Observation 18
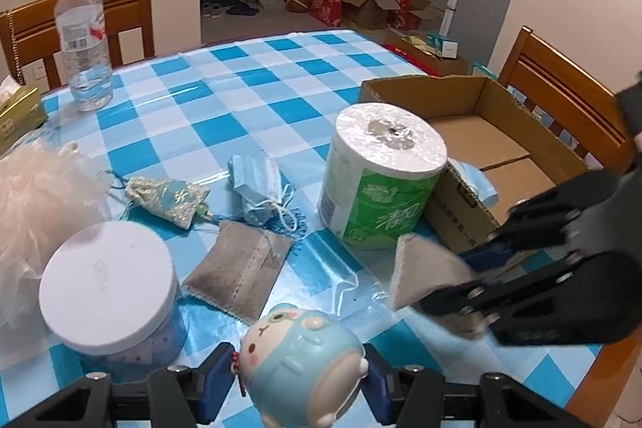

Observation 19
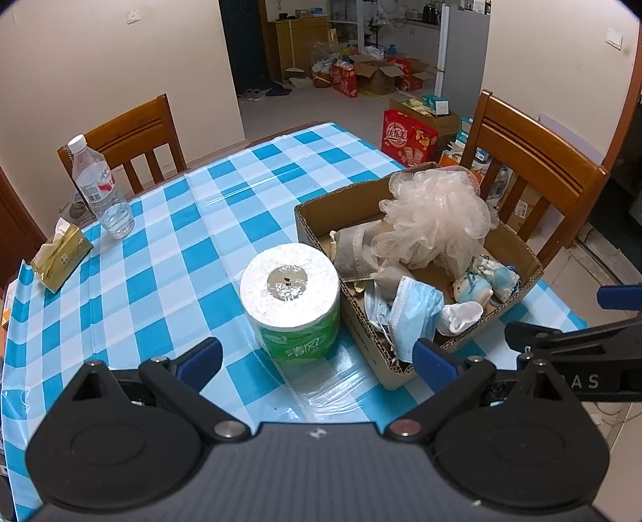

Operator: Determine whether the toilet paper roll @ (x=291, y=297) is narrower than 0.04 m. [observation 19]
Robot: no
